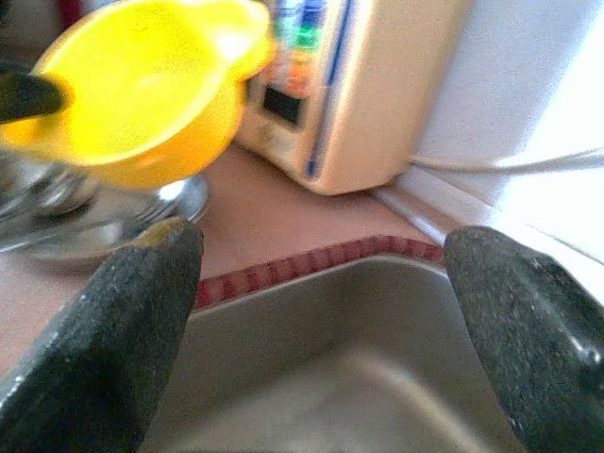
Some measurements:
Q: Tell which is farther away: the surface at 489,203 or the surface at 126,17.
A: surface at 489,203
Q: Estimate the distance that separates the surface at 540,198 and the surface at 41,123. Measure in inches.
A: 16.0
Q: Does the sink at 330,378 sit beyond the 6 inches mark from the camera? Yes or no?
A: yes
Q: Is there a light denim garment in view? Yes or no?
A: no
